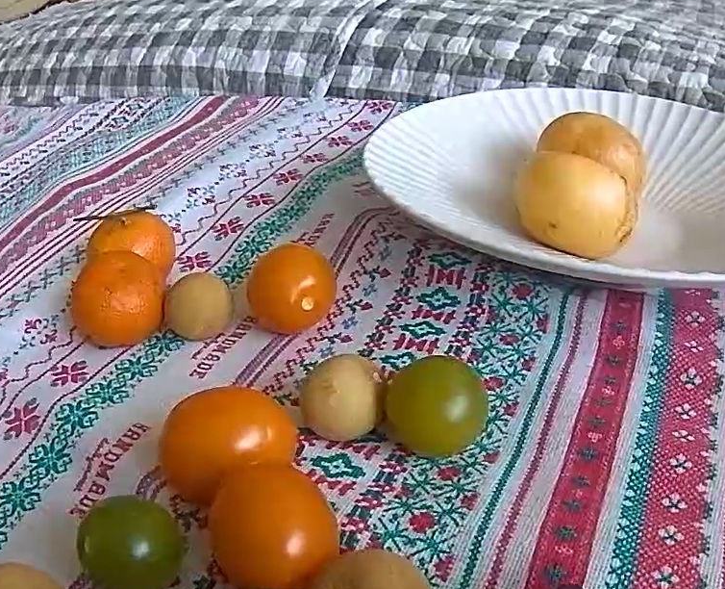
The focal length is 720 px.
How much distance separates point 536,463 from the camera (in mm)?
197

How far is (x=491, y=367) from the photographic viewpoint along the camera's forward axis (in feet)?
0.778

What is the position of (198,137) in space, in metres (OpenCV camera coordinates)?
(-0.107, -0.106, 0.457)

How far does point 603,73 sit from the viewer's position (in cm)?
41.3

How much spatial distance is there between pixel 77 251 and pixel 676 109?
317 mm

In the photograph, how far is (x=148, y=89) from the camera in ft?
1.791

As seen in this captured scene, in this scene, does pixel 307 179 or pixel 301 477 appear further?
pixel 307 179

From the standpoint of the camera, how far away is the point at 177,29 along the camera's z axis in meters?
0.547

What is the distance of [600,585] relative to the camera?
0.506 feet

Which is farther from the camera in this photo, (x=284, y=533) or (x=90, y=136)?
(x=90, y=136)

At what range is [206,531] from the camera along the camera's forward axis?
0.601 feet

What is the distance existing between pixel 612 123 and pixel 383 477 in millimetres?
199

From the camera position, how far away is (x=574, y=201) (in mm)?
259

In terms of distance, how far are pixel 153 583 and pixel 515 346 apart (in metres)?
0.143

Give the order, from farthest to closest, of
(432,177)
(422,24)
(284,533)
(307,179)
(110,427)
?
(422,24) → (307,179) → (432,177) → (110,427) → (284,533)

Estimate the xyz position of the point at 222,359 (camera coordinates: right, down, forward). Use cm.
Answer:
(-5.1, 2.3, 25.6)

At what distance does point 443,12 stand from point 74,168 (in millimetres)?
274

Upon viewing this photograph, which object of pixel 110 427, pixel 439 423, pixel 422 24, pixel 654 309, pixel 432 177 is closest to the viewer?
pixel 439 423

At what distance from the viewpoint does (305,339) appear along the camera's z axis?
26.3 cm

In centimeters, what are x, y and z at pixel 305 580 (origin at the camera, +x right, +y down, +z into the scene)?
(-1.4, 6.5, 15.4)

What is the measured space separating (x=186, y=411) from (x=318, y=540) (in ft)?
0.186

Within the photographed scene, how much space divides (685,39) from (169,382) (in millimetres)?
401

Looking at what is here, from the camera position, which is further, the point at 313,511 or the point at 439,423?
the point at 439,423
